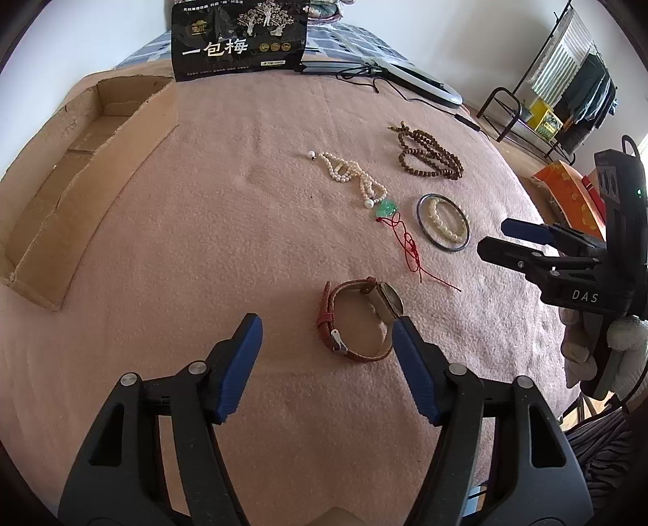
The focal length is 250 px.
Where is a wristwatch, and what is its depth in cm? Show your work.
Pixel: (381, 294)
Edges: (346, 357), (371, 277)
Apparent size = √((371 - 346)² + (357 - 277)²) = 84 px
Physical size ≈ 5.7 cm
Depth = focal length × physical size / apparent size = 250 × 5.7 / 84 = 17.0 cm
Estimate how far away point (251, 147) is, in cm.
23.5
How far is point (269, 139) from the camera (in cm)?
24.7
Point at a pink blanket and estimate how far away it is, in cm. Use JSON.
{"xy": [228, 223], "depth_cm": 18.7}
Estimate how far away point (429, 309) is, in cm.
19.4
